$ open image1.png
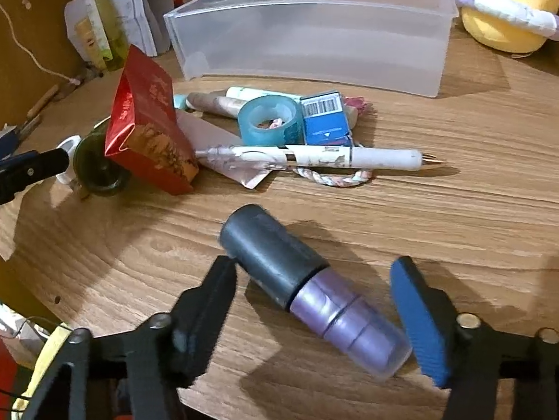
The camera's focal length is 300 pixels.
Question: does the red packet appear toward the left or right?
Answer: left

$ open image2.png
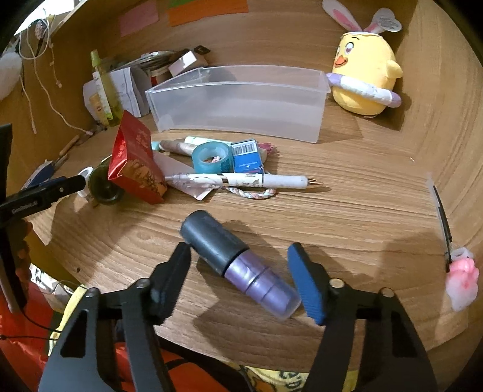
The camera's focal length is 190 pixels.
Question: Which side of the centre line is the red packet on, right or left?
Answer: left

